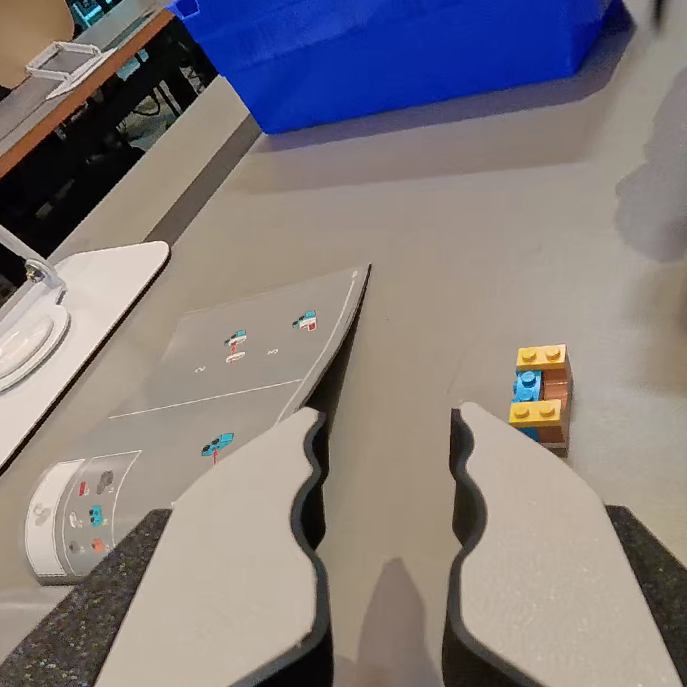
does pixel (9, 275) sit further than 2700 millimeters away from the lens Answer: no
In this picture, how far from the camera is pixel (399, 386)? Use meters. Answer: 0.227
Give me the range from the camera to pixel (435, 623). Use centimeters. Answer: 14.8
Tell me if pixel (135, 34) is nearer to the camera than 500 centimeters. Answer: yes
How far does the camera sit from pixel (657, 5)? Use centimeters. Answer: 17.3
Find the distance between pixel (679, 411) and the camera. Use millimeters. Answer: 161
